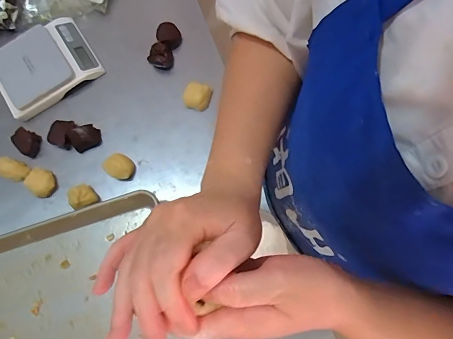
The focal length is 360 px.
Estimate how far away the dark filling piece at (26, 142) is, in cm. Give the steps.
Opposite edges: (13, 133), (40, 152)
Real size: about 6.1 cm
Apparent size = sqrt((40 - 13)^2 + (152 - 133)^2) = 33 px
Distance = focal length * real size / apparent size = 360 * 6.1 / 33 = 66.5 cm
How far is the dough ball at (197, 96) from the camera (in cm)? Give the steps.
Opposite edges: (183, 92), (211, 100)
Real size: about 5.3 cm
Apparent size = sqrt((211 - 183)^2 + (100 - 92)^2) = 29 px
Distance = focal length * real size / apparent size = 360 * 5.3 / 29 = 65.8 cm
